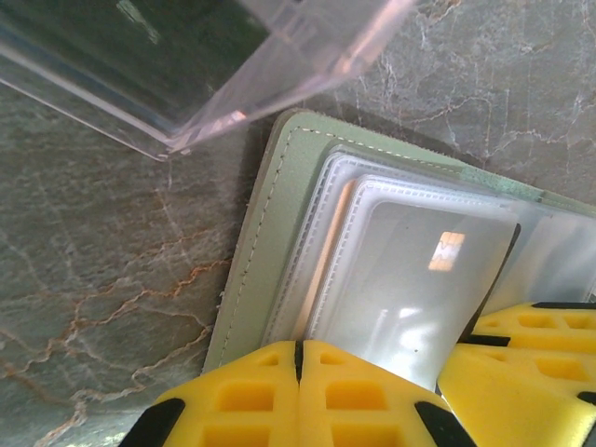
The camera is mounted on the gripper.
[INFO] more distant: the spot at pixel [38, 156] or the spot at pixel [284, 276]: The spot at pixel [284, 276]
